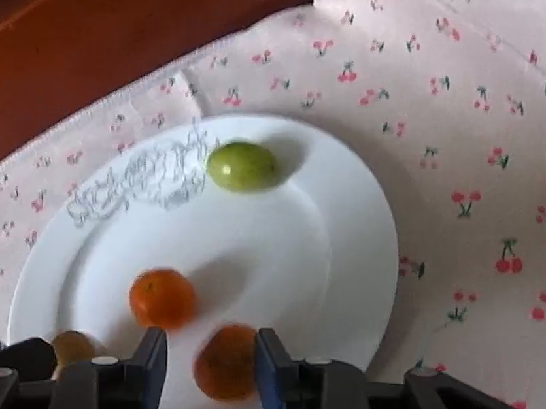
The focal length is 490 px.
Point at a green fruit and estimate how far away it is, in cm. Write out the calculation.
Location: (242, 167)
Edges: (206, 166), (277, 166)
Span in pixels = 277 − 206 = 71 px
Physical span ≈ 3.6 cm
Distance from the camera = focal length × physical span / span in pixels = 490 × 3.6 / 71 = 24.8 cm
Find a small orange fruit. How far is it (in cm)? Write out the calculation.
Location: (163, 300)
Edges: (129, 299), (196, 299)
Span in pixels = 196 − 129 = 67 px
Physical span ≈ 3.0 cm
Distance from the camera = focal length × physical span / span in pixels = 490 × 3.0 / 67 = 21.9 cm
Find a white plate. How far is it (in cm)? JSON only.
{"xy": [301, 259], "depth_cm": 21.9}
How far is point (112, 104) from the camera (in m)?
0.363
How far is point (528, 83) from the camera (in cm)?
17.4
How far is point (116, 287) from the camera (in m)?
0.255
